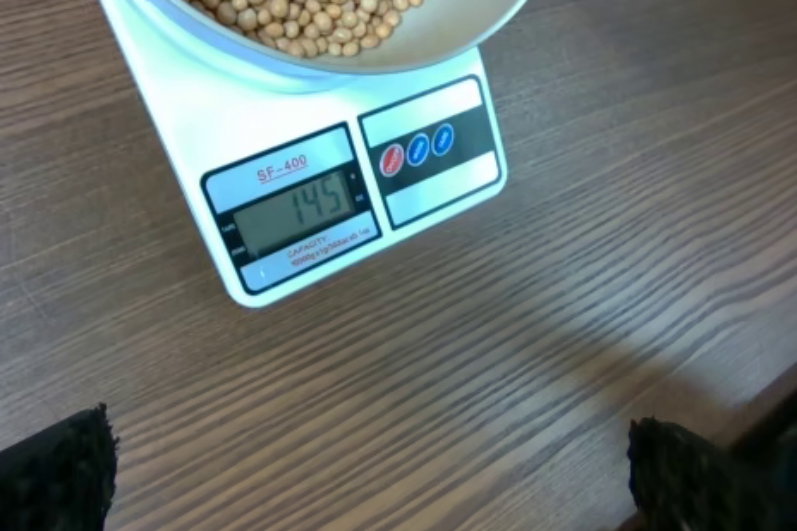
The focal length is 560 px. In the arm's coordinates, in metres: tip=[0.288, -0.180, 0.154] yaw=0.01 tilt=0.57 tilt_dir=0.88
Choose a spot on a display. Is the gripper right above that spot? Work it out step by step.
Display: at (284, 219)
Where the gripper would land: (240, 310)
Gap right in the picture ≈ 0.016 m
Gap up in the picture ≈ 0.041 m
Picture right, in the arm's axes = (cos(yaw), sin(yaw)) = (cos(0.01), sin(0.01)) = (1.000, 0.010)
Picture up, in the arm's axes = (-sin(yaw), cos(yaw)) = (-0.010, 1.000)
Move = gap right × picture right + gap up × picture up = 0.016 × (1.000, 0.010) + 0.041 × (-0.010, 1.000) = (0.016, 0.041) m
New position = tip + move = (0.288, -0.180) + (0.016, 0.041) = (0.304, -0.139) m
Length of the move = √(0.016² + 0.041²) = 0.044 m
Lined up (within 0.02 m)? 0.044 ≥ 0.02, so no
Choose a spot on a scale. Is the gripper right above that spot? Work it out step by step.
Scale: at (328, 162)
Where the gripper would land: (240, 310)
Gap right in the picture ≈ 0.036 m
Gap up in the picture ≈ 0.066 m
Picture right, in the arm's axes = (cos(yaw), sin(yaw)) = (cos(0.01), sin(0.01)) = (1.000, 0.010)
Picture up, in the arm's axes = (-sin(yaw), cos(yaw)) = (-0.010, 1.000)
Move = gap right × picture right + gap up × picture up = 0.036 × (1.000, 0.010) + 0.066 × (-0.010, 1.000) = (0.035, 0.066) m
New position = tip + move = (0.288, -0.180) + (0.035, 0.066) = (0.323, -0.114) m
Length of the move = √(0.035² + 0.066²) = 0.075 m
Lined up (within 0.02 m)? 0.075 ≥ 0.02, so no
